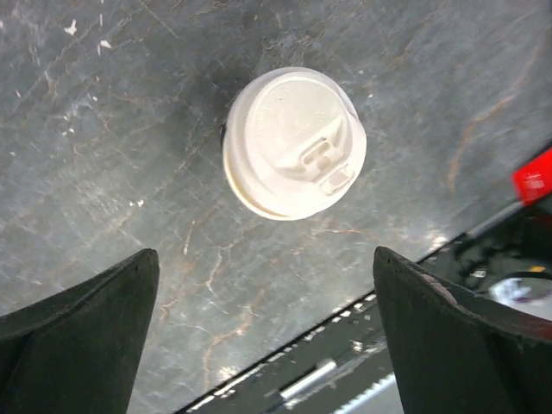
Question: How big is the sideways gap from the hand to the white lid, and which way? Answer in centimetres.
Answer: right: 1.8

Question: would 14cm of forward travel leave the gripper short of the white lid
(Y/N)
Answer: N.

